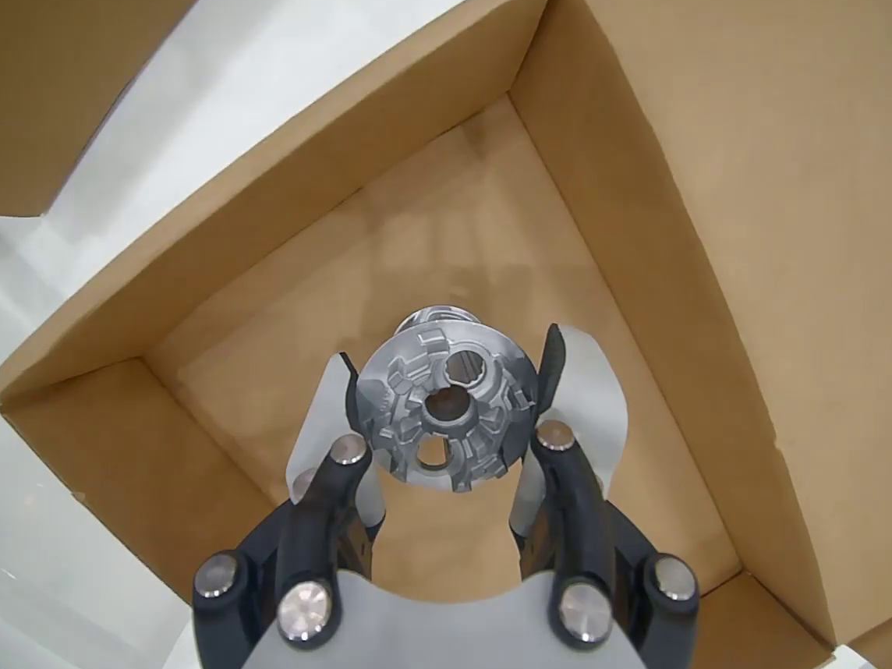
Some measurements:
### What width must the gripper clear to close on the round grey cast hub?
~5cm

